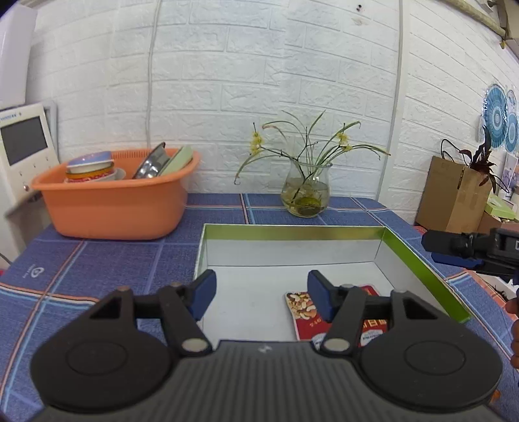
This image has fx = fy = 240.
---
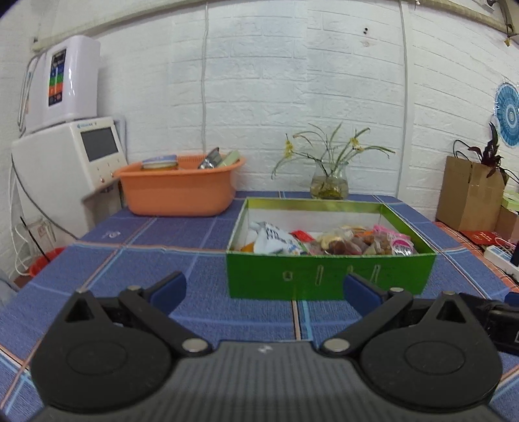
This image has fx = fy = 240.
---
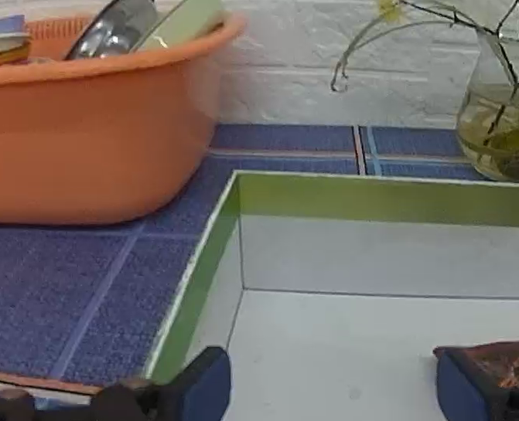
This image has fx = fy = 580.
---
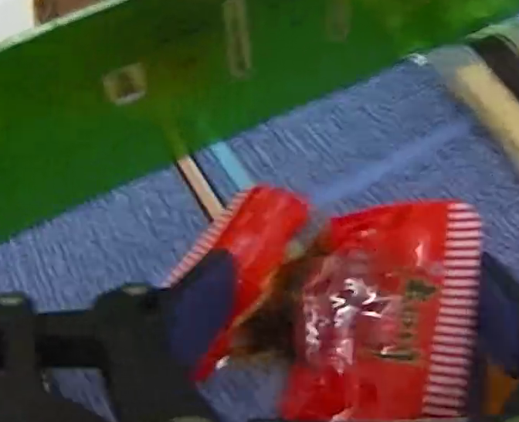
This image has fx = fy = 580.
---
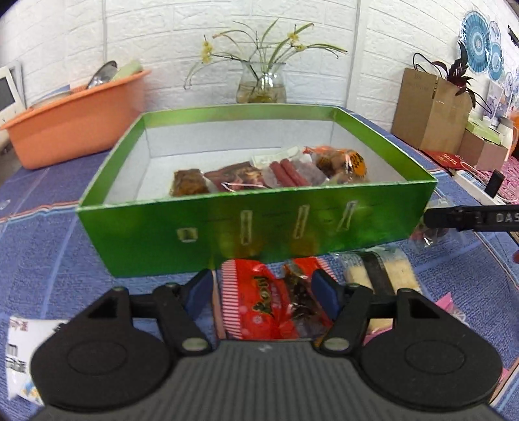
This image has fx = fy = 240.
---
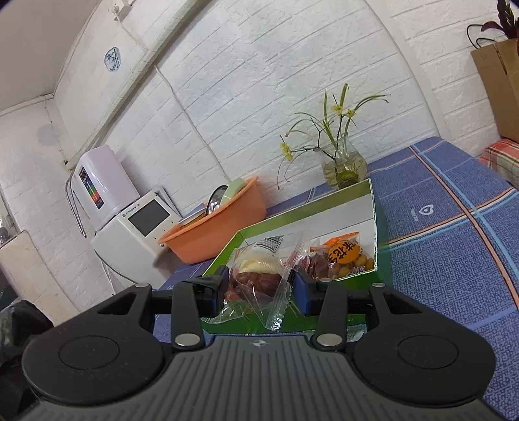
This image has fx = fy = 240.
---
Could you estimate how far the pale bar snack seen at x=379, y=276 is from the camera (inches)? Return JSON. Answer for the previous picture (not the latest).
{"value_in": 6.2}
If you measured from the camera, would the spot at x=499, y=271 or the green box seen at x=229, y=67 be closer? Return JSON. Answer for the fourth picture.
{"value": "spot at x=499, y=271"}
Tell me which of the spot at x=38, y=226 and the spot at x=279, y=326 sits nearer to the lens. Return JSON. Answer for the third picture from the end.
{"value": "spot at x=279, y=326"}
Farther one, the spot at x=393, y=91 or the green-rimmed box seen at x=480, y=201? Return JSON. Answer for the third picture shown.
{"value": "spot at x=393, y=91"}
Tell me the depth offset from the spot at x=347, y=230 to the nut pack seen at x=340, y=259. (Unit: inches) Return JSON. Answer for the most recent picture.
{"value_in": -5.0}
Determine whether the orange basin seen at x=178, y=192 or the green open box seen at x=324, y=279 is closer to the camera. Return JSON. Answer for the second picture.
{"value": "green open box"}
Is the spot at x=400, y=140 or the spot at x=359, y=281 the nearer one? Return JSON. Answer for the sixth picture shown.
{"value": "spot at x=359, y=281"}
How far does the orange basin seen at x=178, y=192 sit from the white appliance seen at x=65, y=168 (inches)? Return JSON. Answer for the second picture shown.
{"value_in": 15.1}
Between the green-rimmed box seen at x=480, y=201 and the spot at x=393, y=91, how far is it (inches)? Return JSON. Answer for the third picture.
{"value_in": 12.2}
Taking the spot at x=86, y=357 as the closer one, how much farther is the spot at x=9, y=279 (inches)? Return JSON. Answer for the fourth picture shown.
{"value_in": 3.2}
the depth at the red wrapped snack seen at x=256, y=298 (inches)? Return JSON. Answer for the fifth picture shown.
{"value_in": 5.6}
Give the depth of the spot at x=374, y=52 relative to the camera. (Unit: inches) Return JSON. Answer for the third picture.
{"value_in": 21.1}
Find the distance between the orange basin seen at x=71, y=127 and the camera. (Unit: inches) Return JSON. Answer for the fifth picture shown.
{"value_in": 10.5}
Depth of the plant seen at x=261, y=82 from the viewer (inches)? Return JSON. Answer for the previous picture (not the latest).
{"value_in": 17.4}
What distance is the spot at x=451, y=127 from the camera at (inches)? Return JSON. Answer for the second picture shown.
{"value_in": 25.8}
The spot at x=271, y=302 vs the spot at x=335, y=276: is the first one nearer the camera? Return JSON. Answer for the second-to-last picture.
{"value": true}
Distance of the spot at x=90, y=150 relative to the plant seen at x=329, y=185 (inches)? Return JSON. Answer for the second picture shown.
{"value_in": 26.6}
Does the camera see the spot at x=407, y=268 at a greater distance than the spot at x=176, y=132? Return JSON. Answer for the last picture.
{"value": false}
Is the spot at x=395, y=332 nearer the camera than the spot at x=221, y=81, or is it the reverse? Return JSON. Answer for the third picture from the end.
{"value": "spot at x=395, y=332"}
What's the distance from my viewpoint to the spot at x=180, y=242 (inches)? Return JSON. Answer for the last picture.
{"value_in": 24.8}
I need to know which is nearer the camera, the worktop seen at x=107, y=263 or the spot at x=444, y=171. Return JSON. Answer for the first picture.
{"value": "worktop seen at x=107, y=263"}
